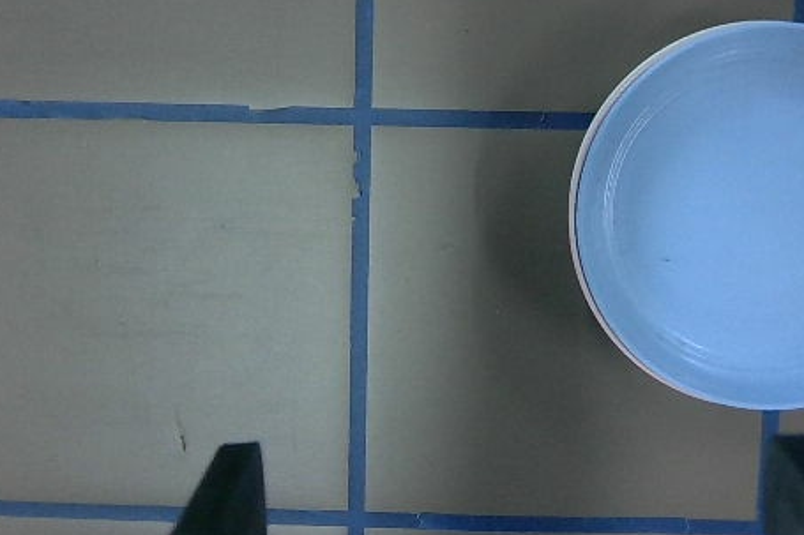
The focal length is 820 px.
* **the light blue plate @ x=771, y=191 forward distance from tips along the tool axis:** 30.4cm
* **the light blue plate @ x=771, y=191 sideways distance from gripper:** Right: 16.9cm
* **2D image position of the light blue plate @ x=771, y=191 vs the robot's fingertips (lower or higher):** Higher
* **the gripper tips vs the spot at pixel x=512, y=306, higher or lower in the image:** Lower
